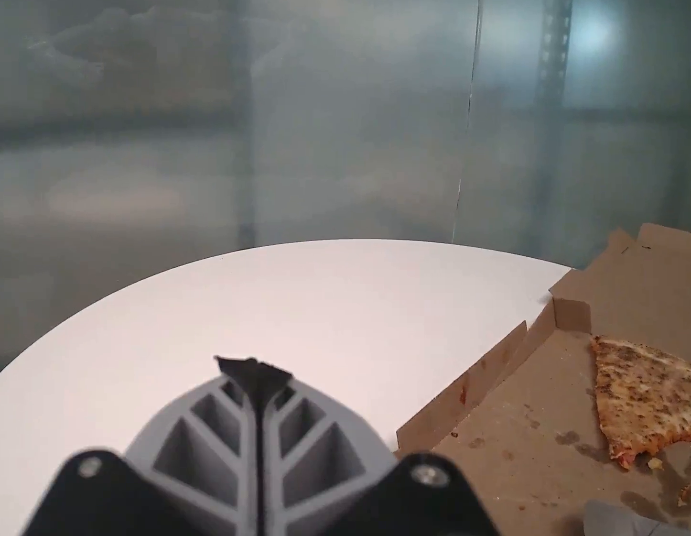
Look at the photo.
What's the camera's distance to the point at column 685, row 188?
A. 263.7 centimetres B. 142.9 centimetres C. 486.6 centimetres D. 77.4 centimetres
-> B. 142.9 centimetres
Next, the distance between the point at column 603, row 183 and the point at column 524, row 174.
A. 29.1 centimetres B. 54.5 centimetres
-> A. 29.1 centimetres
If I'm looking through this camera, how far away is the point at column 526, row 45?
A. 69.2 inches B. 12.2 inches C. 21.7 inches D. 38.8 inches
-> D. 38.8 inches
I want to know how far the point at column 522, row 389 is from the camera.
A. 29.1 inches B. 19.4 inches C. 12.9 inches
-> B. 19.4 inches
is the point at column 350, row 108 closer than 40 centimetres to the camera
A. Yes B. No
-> B. No
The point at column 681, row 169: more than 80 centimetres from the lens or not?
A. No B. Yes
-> B. Yes
